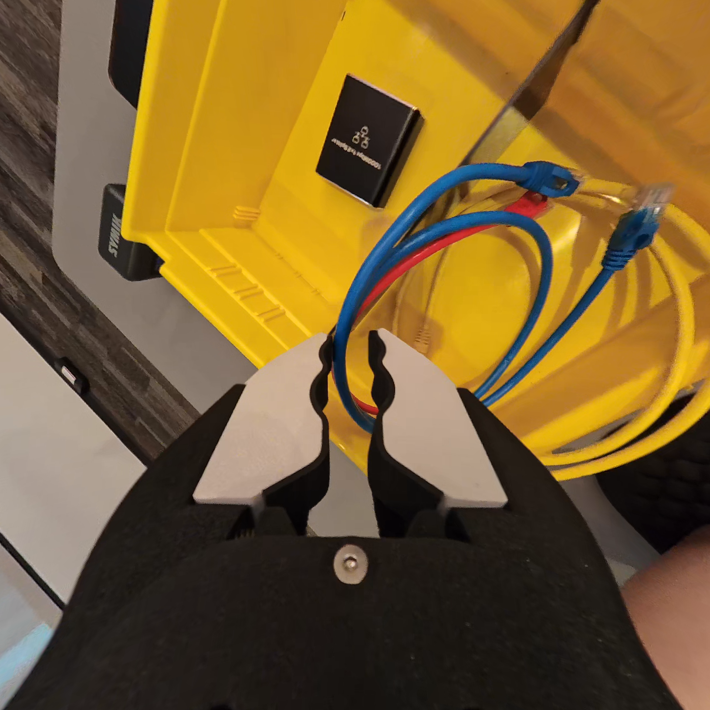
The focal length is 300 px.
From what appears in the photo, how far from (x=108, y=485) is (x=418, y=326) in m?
2.645

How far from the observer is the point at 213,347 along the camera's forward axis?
0.353 metres

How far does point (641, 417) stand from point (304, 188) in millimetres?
260

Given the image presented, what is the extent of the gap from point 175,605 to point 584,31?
0.664 feet

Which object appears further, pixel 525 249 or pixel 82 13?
pixel 82 13

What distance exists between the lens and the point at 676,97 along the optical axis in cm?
10.5

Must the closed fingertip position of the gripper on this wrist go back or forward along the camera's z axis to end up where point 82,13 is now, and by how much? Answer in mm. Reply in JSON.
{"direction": "forward", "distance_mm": 117}

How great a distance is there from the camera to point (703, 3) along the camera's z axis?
79 millimetres

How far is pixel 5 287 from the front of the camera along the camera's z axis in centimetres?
221.0

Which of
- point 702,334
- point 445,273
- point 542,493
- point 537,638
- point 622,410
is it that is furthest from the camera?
point 445,273

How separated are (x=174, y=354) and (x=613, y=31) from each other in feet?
1.464

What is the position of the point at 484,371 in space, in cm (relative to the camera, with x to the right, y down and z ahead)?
(10.0, 1.3, 23.0)

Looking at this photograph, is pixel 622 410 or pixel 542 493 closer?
pixel 542 493

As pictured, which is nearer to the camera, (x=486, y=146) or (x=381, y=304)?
(x=486, y=146)

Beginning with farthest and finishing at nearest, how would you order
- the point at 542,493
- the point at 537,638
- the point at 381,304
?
the point at 381,304 > the point at 542,493 > the point at 537,638

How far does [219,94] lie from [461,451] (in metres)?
0.222

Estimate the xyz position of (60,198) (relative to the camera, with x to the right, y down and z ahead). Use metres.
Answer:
(-0.361, -0.191, 0.365)

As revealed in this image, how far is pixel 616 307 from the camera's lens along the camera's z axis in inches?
7.19

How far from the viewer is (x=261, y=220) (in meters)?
0.261

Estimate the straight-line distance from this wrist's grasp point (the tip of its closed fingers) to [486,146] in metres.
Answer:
0.110

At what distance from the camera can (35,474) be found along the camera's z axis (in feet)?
6.101

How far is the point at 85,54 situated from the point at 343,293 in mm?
330

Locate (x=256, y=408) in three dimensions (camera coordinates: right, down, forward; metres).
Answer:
(-0.028, 0.015, 0.085)

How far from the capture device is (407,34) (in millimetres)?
176

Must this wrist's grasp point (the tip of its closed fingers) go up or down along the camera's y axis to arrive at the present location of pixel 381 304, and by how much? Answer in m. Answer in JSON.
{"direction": "up", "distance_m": 0.033}

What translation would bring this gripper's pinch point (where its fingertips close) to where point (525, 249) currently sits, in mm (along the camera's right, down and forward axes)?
(111, -59, 47)

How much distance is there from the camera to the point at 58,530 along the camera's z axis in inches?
69.73
